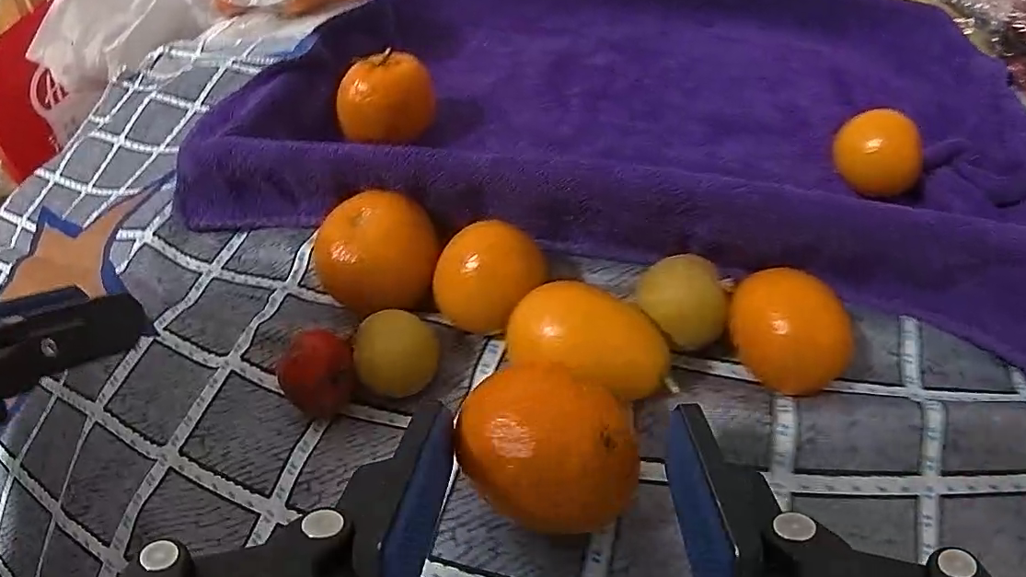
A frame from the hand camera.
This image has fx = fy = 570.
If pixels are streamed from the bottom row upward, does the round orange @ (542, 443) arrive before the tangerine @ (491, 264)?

yes

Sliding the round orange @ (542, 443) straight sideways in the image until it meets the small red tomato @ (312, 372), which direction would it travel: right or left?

left

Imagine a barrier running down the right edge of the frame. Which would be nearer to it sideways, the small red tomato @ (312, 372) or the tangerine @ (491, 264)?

the tangerine

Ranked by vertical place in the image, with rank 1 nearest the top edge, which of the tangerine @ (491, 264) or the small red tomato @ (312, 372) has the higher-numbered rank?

the small red tomato

